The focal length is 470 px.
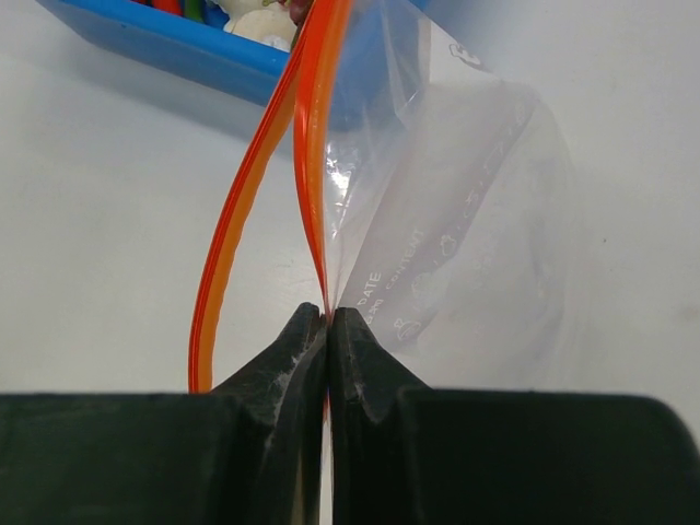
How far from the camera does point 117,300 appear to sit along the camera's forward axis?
15.85 inches

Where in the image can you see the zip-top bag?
(468,197)

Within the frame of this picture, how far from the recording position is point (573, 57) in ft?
1.291

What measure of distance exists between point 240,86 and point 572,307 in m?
0.318

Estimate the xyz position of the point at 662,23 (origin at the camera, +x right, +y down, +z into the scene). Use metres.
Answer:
(0.256, -0.196, 0.389)

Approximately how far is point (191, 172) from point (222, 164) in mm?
30

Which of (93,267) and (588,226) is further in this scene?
(93,267)

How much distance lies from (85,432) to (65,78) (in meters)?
0.575

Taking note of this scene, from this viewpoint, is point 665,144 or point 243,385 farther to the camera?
point 665,144

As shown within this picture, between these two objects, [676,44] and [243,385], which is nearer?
[243,385]

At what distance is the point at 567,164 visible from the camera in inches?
14.55

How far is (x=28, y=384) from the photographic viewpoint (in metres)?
0.395

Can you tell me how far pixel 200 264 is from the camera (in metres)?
0.399

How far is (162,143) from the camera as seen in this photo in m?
0.440

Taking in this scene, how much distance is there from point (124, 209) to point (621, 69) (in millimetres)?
443

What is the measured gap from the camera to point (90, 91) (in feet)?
1.559

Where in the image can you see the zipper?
(248,197)

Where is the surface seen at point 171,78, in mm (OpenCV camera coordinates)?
(-178, -183, 461)

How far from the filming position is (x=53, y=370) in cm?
39.5
